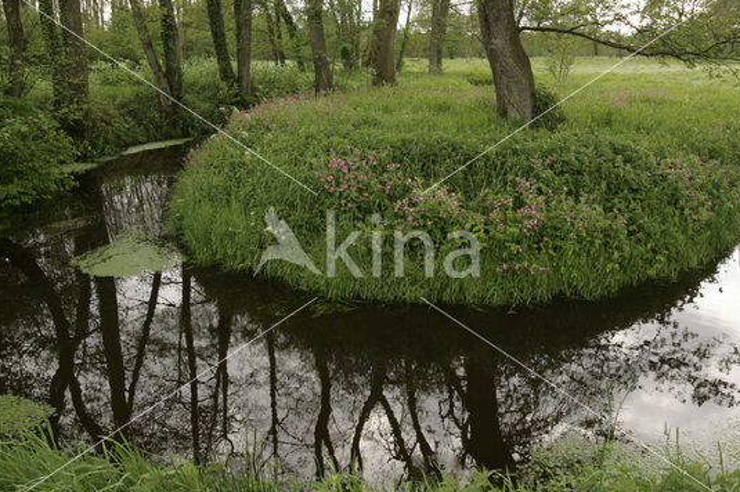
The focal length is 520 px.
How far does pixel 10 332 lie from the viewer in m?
5.77

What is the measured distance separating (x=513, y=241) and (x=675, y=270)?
234 centimetres

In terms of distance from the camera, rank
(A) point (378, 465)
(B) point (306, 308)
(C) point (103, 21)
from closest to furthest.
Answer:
(A) point (378, 465)
(B) point (306, 308)
(C) point (103, 21)

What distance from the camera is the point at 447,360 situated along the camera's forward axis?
17.1 ft

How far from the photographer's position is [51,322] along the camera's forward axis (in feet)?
19.7

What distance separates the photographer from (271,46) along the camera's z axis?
25.6 m

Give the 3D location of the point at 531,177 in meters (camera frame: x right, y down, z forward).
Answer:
(2.14, -0.91, 6.91)

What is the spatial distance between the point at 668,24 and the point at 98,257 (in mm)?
9528

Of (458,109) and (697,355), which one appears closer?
(697,355)

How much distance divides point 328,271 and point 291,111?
4.47 metres

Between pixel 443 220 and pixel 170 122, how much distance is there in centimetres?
1220

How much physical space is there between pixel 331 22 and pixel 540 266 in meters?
13.1

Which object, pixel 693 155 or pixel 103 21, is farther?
pixel 103 21

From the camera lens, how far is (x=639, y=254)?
663 cm

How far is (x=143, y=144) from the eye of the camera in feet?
48.9

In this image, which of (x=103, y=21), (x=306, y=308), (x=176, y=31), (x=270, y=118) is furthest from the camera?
(x=103, y=21)

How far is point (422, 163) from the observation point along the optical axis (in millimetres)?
7278

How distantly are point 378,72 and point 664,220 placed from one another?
1086 centimetres

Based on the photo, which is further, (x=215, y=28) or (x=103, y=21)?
(x=103, y=21)

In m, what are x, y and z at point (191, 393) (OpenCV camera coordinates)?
(-1.62, 1.34, 4.74)

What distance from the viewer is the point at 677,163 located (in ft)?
24.3

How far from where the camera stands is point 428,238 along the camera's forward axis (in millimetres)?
6470

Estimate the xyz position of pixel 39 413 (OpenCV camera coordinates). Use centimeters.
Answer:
(-279, 142, 440)
